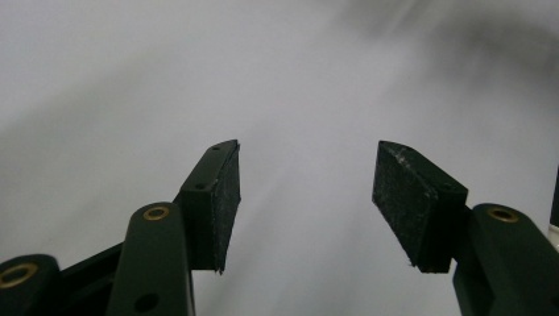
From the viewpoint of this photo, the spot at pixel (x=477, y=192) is 209 mm away.
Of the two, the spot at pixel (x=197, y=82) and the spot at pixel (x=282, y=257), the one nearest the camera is the spot at pixel (x=282, y=257).
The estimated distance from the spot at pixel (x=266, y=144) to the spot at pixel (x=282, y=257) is 70 mm.
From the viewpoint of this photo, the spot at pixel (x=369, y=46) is 241 mm away.
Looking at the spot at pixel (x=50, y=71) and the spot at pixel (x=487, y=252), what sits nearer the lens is the spot at pixel (x=487, y=252).
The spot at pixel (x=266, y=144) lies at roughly 186 mm from the camera.
